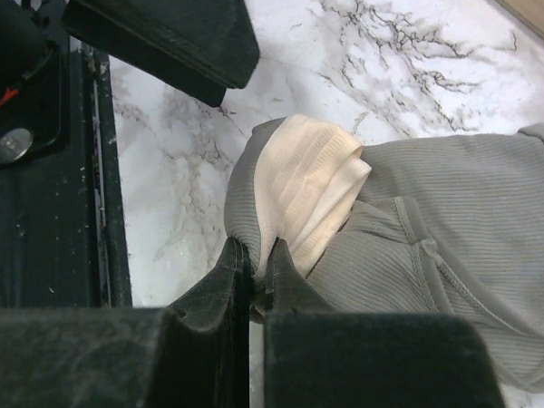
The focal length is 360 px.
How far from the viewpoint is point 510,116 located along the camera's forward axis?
0.606 feet

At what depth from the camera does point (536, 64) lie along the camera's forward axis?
0.644ft

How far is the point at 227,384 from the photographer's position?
2.85 inches

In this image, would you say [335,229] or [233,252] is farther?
[335,229]

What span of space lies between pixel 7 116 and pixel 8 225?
3.86 inches

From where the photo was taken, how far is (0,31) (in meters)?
0.25

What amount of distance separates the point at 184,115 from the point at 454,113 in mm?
165

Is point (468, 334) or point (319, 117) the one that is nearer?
point (468, 334)

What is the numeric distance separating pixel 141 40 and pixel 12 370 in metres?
0.16

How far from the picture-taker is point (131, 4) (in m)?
0.09

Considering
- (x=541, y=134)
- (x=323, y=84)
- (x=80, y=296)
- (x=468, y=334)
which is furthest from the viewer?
(x=323, y=84)

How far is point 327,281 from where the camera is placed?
0.15 metres

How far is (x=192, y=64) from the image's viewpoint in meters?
0.10

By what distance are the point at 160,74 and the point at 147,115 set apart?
0.270 feet

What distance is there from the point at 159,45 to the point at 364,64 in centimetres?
16.3

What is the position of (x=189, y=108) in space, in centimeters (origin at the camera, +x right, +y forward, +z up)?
(-5.6, 23.9, 6.4)

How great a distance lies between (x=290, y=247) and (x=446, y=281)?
0.06 m

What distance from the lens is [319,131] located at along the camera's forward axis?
152 millimetres

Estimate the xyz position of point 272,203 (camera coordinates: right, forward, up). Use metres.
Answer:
(0.000, 0.140, 0.000)

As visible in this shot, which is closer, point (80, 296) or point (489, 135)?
point (489, 135)

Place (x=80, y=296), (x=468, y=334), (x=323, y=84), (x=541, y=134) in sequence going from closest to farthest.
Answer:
(x=468, y=334), (x=541, y=134), (x=80, y=296), (x=323, y=84)

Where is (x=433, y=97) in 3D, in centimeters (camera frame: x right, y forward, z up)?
(9.3, 20.1, 6.1)

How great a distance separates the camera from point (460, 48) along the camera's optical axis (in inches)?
8.40
